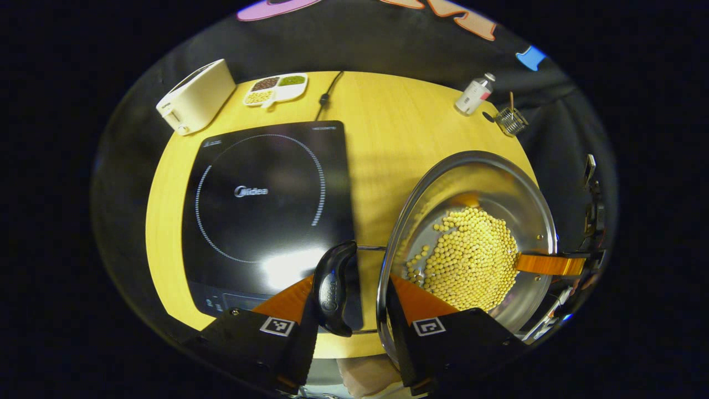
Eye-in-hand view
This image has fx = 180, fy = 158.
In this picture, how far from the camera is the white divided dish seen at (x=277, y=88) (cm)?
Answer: 31.2 centimeters
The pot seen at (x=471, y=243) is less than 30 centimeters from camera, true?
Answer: Yes
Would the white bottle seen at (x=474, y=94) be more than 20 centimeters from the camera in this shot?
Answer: Yes
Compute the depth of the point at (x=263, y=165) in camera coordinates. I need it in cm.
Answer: 21.7 centimeters
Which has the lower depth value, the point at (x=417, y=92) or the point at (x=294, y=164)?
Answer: The point at (x=294, y=164)
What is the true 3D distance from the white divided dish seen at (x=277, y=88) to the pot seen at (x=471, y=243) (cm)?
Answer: 52.4 centimeters
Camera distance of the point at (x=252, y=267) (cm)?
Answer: 17.5 centimeters
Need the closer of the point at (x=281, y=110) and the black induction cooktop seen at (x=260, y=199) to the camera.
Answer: The black induction cooktop seen at (x=260, y=199)
